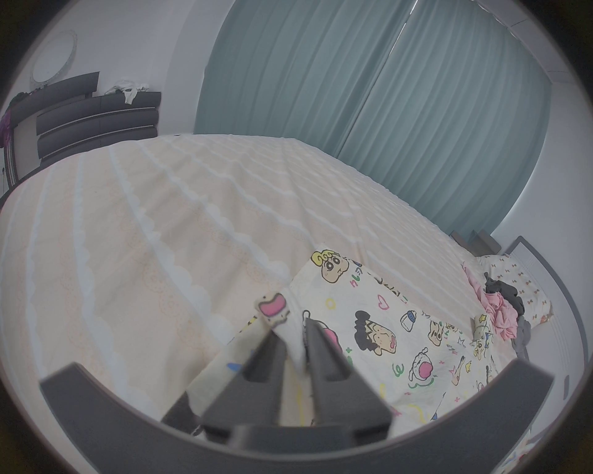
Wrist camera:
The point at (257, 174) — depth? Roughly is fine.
33 centimeters.
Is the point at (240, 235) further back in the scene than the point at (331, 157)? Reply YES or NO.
NO.
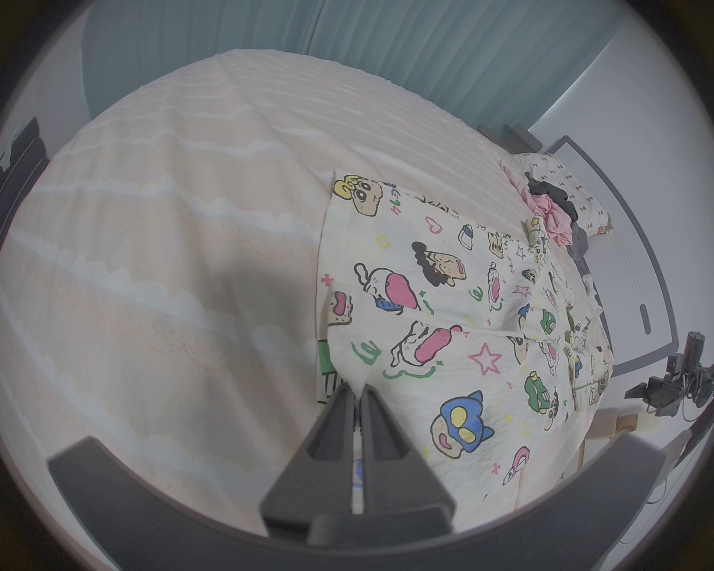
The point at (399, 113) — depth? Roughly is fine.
36 centimeters.
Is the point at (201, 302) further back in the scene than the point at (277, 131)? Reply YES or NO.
NO.
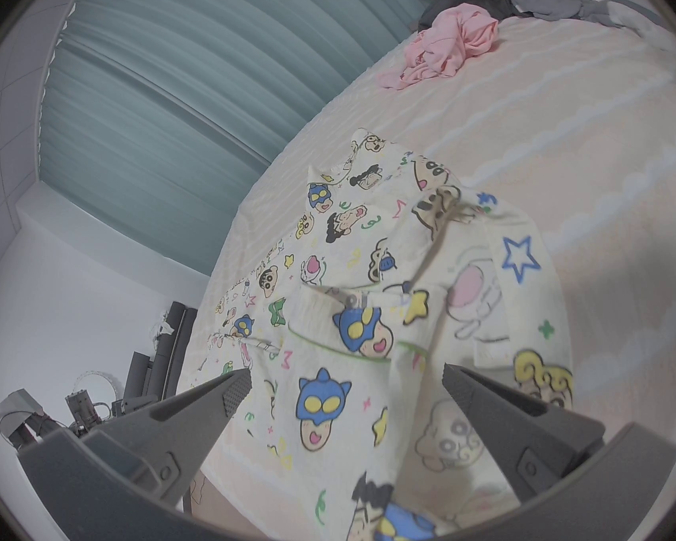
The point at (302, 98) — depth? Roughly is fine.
104 centimeters.
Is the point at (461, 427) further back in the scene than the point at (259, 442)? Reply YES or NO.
NO.
